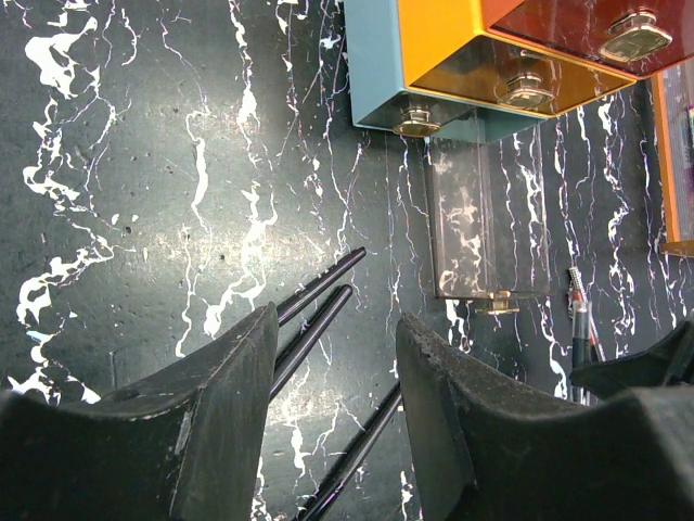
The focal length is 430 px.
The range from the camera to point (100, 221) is 0.269 m.
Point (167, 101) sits 0.295 m from the camera.
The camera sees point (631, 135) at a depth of 0.577 m.
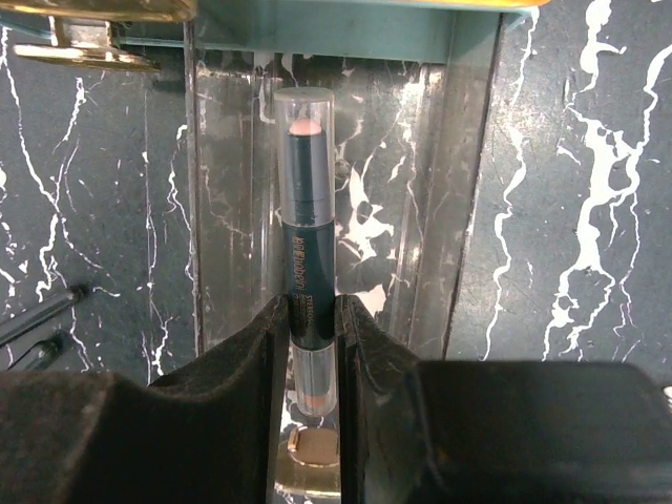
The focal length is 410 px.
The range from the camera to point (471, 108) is 0.164 m.
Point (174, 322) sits 0.198 m from the camera.
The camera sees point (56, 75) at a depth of 0.169 m.
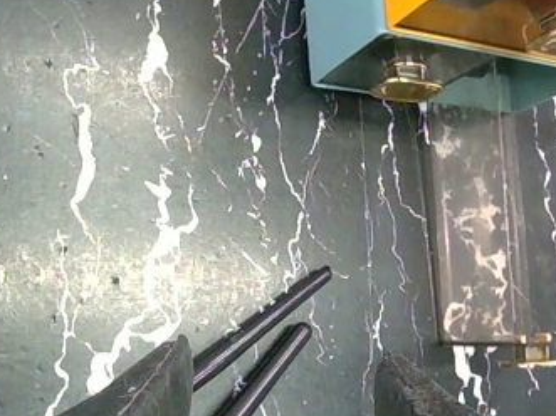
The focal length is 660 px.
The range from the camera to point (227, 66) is 0.366 m.
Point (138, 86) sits 0.340 m from the camera.
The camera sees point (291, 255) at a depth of 0.359 m.
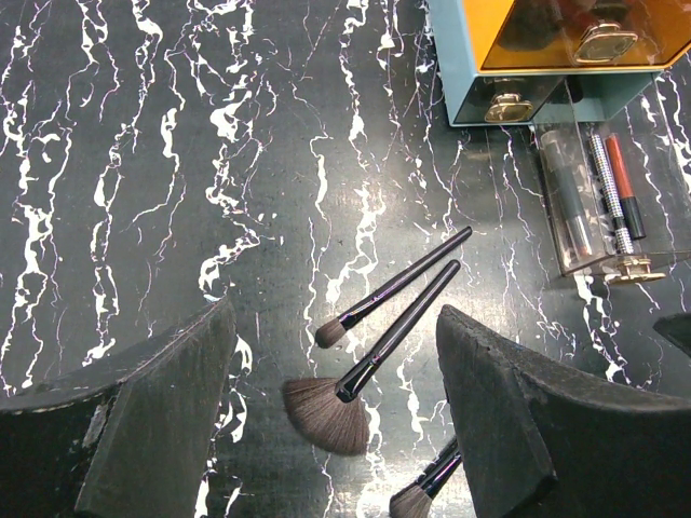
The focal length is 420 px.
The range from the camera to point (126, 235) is 0.363 m.
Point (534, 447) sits 0.073 m from the camera.
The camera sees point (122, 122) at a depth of 0.395 m.
